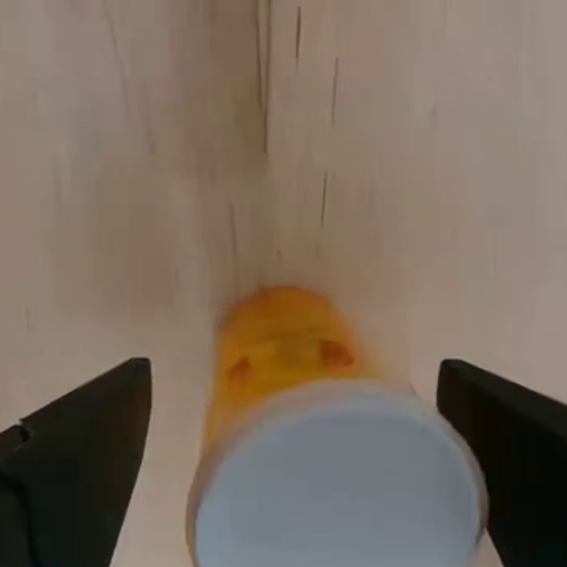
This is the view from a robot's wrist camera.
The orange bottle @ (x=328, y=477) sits 3.1 centimeters from the gripper's fingertips.
